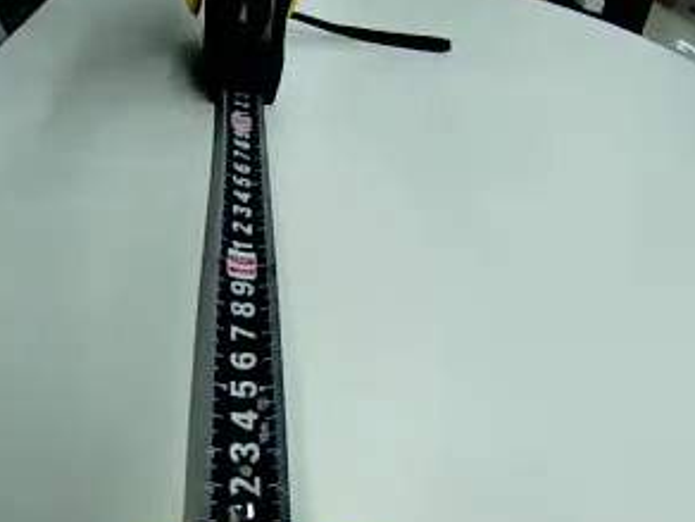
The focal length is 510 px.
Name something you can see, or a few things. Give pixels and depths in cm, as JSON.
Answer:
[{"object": "black strap", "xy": [367, 34], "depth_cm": 36.5}, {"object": "blade", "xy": [243, 358], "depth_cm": 15.1}]

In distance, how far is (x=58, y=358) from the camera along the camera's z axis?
0.146 meters

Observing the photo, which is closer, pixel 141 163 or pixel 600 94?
pixel 141 163

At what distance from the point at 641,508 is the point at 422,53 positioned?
338 millimetres

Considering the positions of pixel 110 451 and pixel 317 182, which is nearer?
pixel 110 451

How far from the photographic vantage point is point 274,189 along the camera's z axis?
0.735 feet

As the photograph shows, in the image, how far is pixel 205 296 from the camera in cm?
17.0

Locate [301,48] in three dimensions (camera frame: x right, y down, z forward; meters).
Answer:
(-0.028, -0.153, 0.341)

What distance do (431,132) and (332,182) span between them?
0.280 ft

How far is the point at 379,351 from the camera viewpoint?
0.175m

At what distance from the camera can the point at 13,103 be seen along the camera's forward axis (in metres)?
0.249

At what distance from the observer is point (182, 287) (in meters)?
0.177

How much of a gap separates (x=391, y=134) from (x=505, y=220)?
0.261ft

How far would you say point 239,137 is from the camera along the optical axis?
23.3 cm

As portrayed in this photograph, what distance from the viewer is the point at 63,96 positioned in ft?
0.847

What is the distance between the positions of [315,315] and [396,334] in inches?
1.19

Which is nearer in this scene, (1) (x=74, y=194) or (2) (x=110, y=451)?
(2) (x=110, y=451)

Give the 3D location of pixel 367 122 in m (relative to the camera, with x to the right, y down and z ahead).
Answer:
(0.013, -0.078, 0.280)
